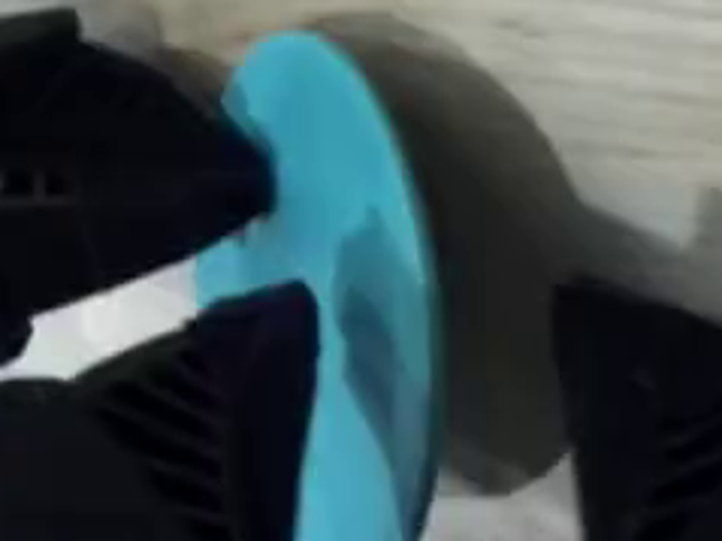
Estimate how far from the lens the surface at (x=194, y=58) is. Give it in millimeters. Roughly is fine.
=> 261
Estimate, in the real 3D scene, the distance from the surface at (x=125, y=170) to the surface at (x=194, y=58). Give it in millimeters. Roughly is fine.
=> 47
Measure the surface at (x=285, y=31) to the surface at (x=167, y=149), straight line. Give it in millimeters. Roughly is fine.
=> 36
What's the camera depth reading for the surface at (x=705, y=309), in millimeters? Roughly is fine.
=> 187
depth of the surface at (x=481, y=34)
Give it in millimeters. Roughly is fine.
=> 199
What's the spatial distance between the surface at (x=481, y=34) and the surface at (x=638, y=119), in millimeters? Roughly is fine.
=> 35
